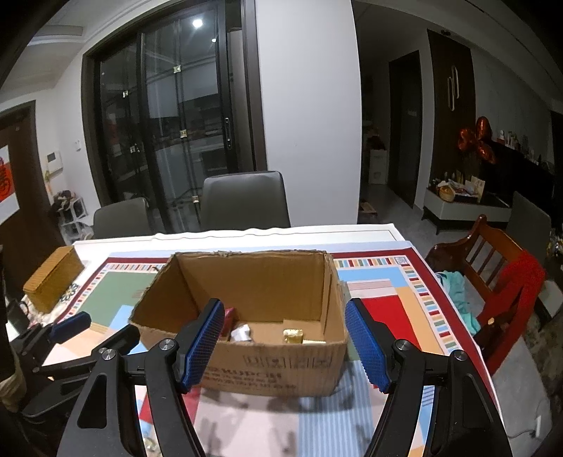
Query: Which is further off, the spot at x=130, y=320 or the spot at x=218, y=172?
Result: the spot at x=218, y=172
Query: Depth reading at the spot at x=438, y=313?
Result: approximately 33.0 centimetres
Query: Which of the spot at x=416, y=260 and the spot at x=342, y=181 is at the greater distance from the camera?
Result: the spot at x=342, y=181
Query: In terms of depth, which comes first from the camera: the spot at x=350, y=277 or the spot at x=246, y=59?
Result: the spot at x=350, y=277
Query: Distance, the spot at x=246, y=59 to the spot at x=416, y=260?
Result: approximately 135.8 centimetres
